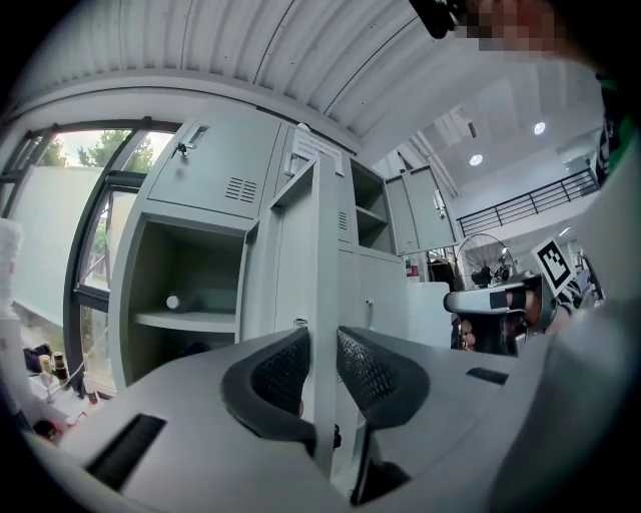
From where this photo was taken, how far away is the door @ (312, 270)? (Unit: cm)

11.3cm

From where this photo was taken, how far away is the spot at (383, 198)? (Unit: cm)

76.3cm

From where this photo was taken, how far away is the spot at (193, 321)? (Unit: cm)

22.1cm

